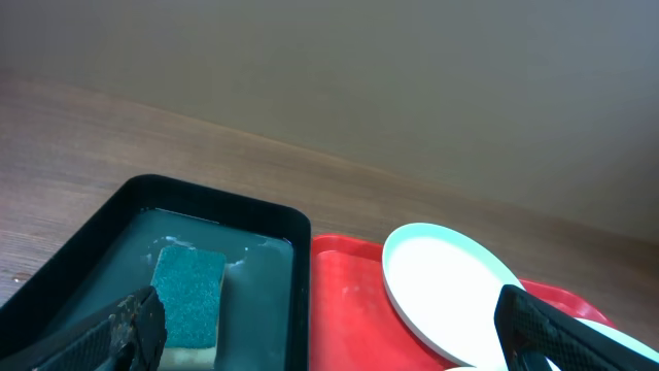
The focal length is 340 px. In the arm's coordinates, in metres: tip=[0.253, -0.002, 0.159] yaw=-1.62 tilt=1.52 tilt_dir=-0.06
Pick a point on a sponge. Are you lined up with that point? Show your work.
Sponge: pixel (188, 274)
Where the gripper would land, going straight down: below the picture
Error right in the picture: about -0.070 m
Error up in the picture: about 0.130 m
Picture right, in the arm's axes = (cos(yaw), sin(yaw)) = (cos(-1.62), sin(-1.62)) = (-0.049, -0.999)
Picture up, in the arm's axes = (-sin(yaw), cos(yaw)) = (0.999, -0.049)
Move = error right * picture right + error up * picture up = -0.070 * (-0.049, -0.999) + 0.130 * (0.999, -0.049) = (0.133, 0.064) m
Target = tip + move = (0.253, -0.002) + (0.133, 0.064) = (0.386, 0.062) m
Length of the move = sqrt(0.133^2 + 0.064^2) = 0.148 m
Lined up (within 0.02 m)? 0.148 >= 0.02, so no
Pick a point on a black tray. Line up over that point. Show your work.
Black tray: pixel (39, 310)
Where the gripper would land, going straight down: below the picture
Error right in the picture: about -0.147 m
Error up in the picture: about 0.081 m
Picture right, in the arm's axes = (cos(yaw), sin(yaw)) = (cos(-1.62), sin(-1.62)) = (-0.049, -0.999)
Picture up, in the arm's axes = (-sin(yaw), cos(yaw)) = (0.999, -0.049)
Move = error right * picture right + error up * picture up = -0.147 * (-0.049, -0.999) + 0.081 * (0.999, -0.049) = (0.088, 0.143) m
Target = tip + move = (0.253, -0.002) + (0.088, 0.143) = (0.341, 0.141) m
Length of the move = sqrt(0.088^2 + 0.143^2) = 0.168 m
Lined up to begin with (within 0.02 m)? 0.168 >= 0.02, so no
